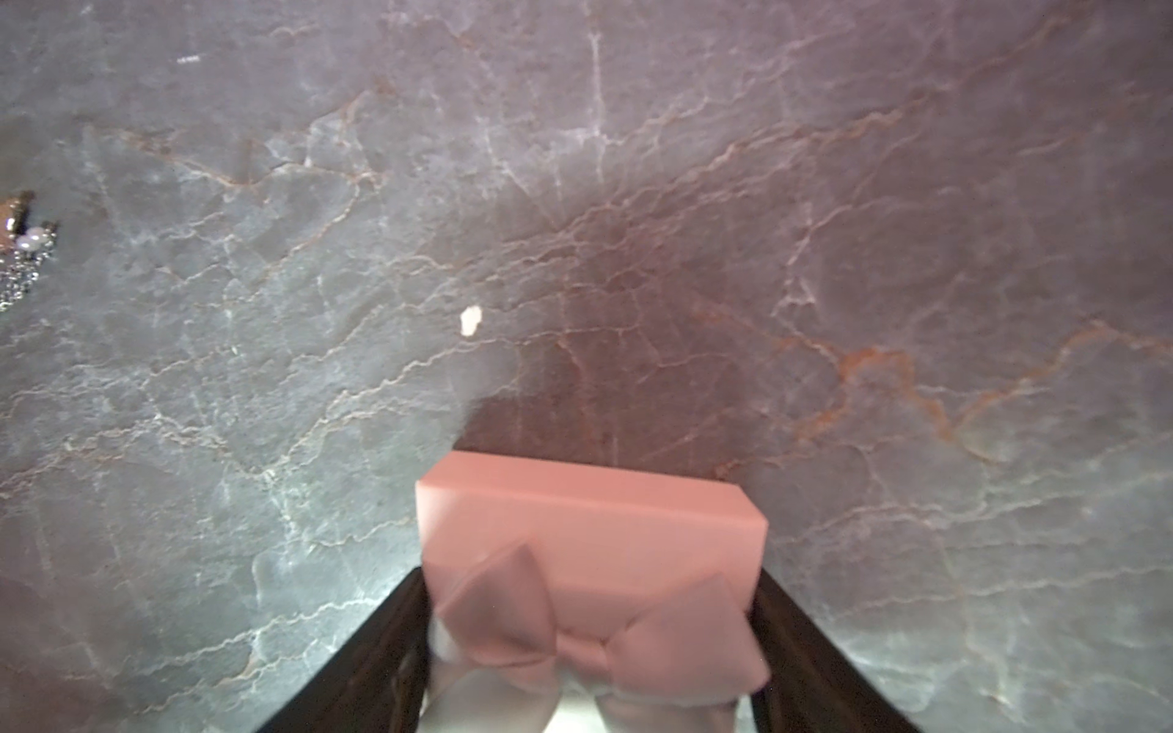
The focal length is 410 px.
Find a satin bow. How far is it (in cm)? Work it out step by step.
Pixel: (682, 658)
Edge pixels: (450, 638), (754, 638)
Size in pixels = 754 - 450 = 304 px
Physical size ≈ 5.7 cm
Depth = focal length * physical size / size in pixels = 410 * 5.7 / 304 = 7.7 cm
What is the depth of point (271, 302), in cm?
11.0
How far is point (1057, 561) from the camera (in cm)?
9.6
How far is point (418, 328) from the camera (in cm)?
10.7
